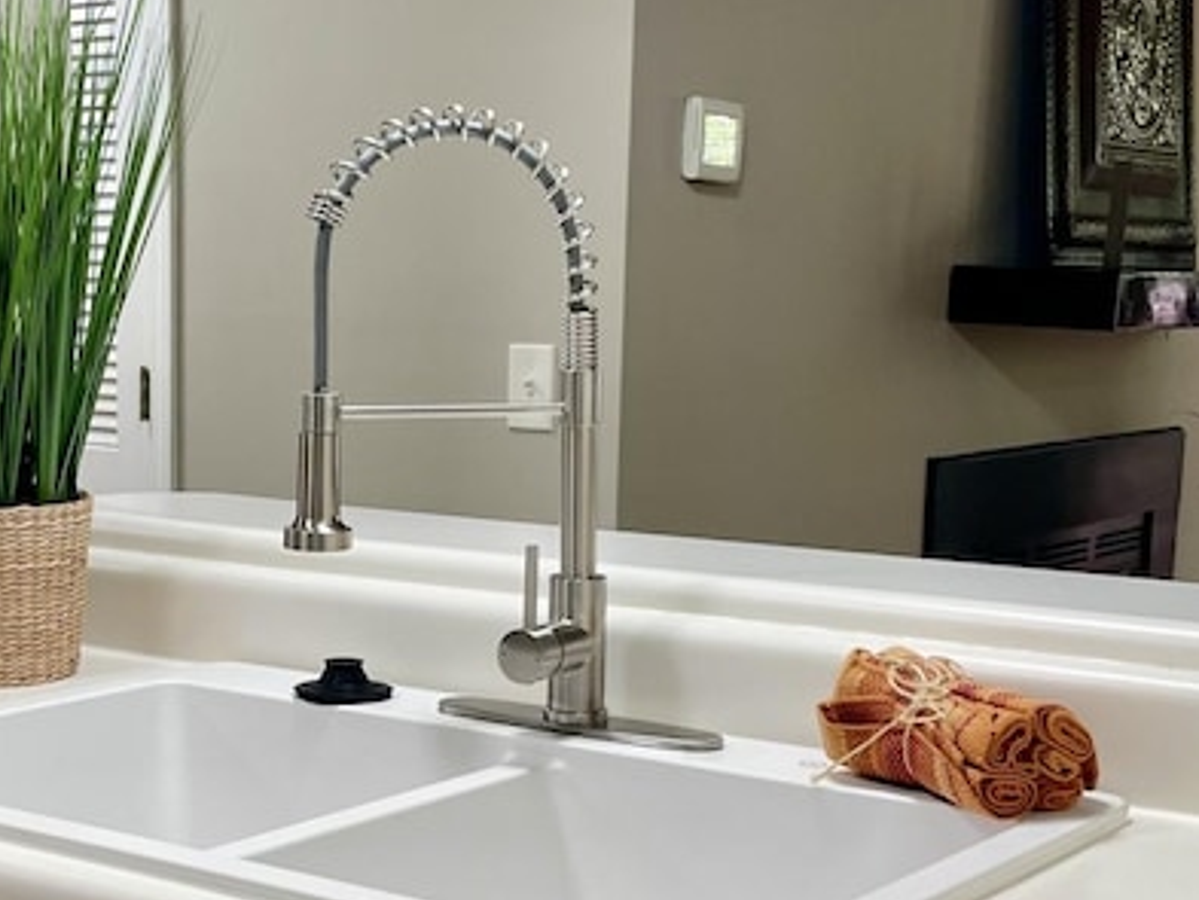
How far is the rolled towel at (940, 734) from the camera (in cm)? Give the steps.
Edge pixels: (824, 698), (1099, 781)
Physical size ≈ 18.0 cm
Apparent size = √((1099 - 824)² + (781 - 698)²) = 287 px
Focal length ≈ 2180 px
Distance from the camera = focal length · physical size / apparent size = 2180 · 18.0 / 287 = 136.7 cm
